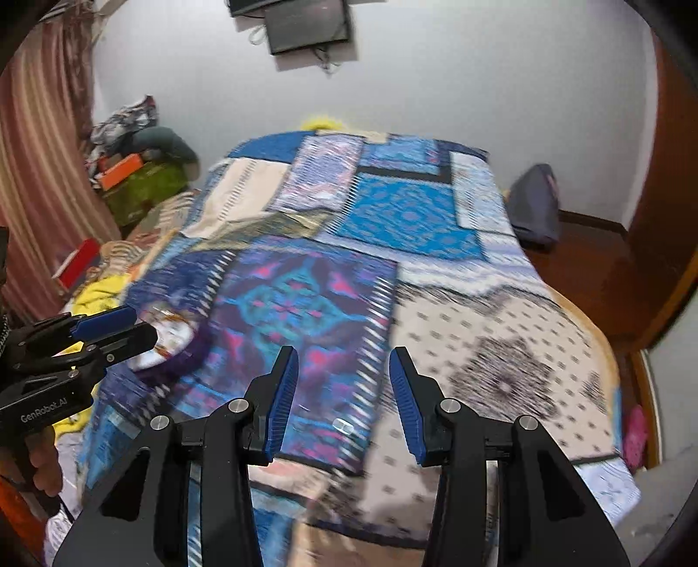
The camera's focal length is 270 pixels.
- camera depth of pixel (245, 371) (cm): 23.7
- camera-nearest of pixel (438, 356) and the dark cushion at (534, 204): pixel (438, 356)
- distance from camera to pixel (402, 343) (cm): 22.9
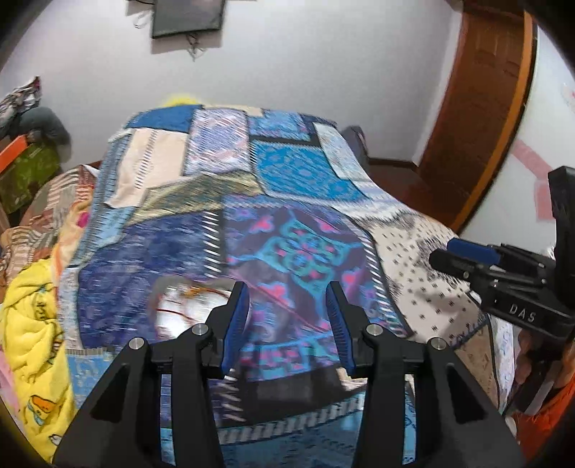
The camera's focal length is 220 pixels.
- camera depth of pixel (159, 260) (cm): 22.1
- camera-nearest of the purple heart-shaped jewelry box at (183, 306) and the patterned bedspread at (288, 172): purple heart-shaped jewelry box
- distance from camera to pixel (413, 152) (cm): 186.1
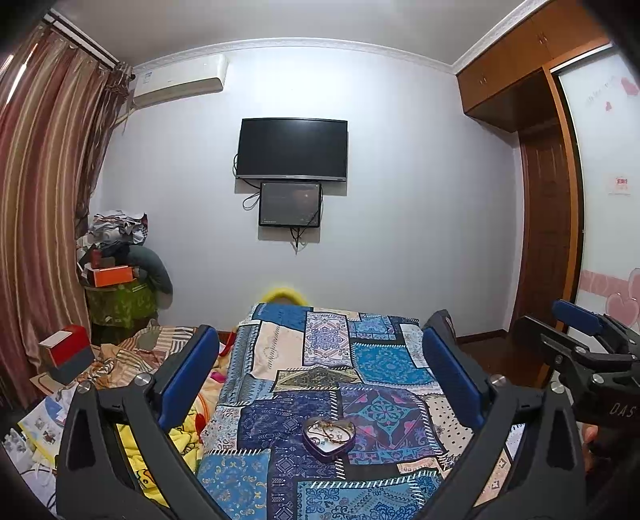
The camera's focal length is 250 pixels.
- camera depth of the blue patchwork cloth at (320, 356) (cm): 78.8
- camera-nearest of the small heart-shaped purple box at (329, 436) and the cluttered stand at (116, 287): small heart-shaped purple box
- distance from camera to pixel (495, 189) (cm): 168.8
